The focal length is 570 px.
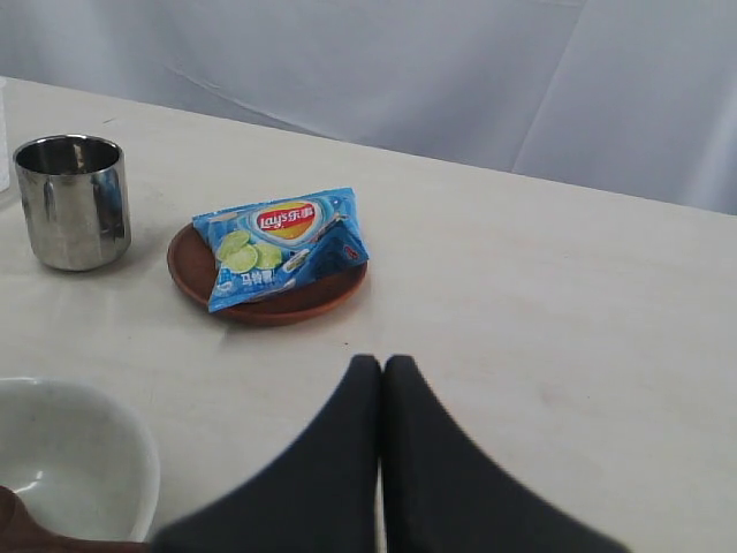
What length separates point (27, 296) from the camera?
1.267 ft

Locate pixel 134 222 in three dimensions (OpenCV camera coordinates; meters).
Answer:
(-0.196, -0.026, 0.479)

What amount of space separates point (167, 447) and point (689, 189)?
832mm

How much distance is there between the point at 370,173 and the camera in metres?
0.63

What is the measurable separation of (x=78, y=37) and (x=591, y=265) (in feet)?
2.82

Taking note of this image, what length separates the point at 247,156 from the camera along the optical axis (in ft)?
2.03

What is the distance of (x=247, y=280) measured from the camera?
37.7cm

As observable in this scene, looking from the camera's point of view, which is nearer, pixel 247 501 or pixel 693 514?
pixel 247 501

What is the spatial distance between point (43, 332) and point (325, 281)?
0.622 ft

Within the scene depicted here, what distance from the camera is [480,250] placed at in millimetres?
522

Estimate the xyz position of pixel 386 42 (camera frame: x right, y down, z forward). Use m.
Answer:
(0.029, -0.327, 0.879)

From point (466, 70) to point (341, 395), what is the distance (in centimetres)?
84.5

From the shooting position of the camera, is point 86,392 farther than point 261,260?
No

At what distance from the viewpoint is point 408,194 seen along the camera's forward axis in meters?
0.60

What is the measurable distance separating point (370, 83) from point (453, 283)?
547 mm

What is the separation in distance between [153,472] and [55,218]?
0.22 metres

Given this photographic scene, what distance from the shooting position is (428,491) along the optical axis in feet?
0.22

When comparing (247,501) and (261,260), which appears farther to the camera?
(261,260)

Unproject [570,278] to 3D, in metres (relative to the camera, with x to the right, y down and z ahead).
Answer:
(0.180, 0.021, 0.504)

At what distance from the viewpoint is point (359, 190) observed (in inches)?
23.25

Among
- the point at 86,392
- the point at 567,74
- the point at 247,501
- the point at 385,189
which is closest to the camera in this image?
the point at 247,501

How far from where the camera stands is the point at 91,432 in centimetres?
26.2

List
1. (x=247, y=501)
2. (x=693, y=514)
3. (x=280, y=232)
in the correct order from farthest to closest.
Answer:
1. (x=280, y=232)
2. (x=693, y=514)
3. (x=247, y=501)
